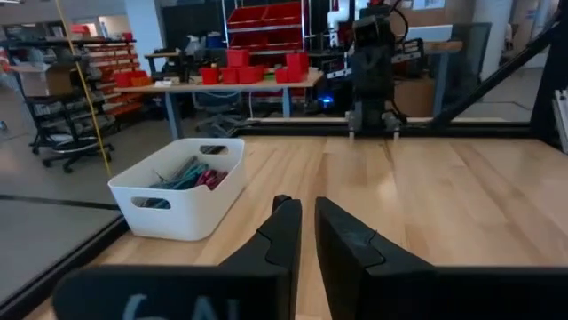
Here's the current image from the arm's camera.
What would you say the width of the white bin is? Round it. -> approximately 19cm
How far is the white bin from where the picture was taken? Round it. -> approximately 37cm
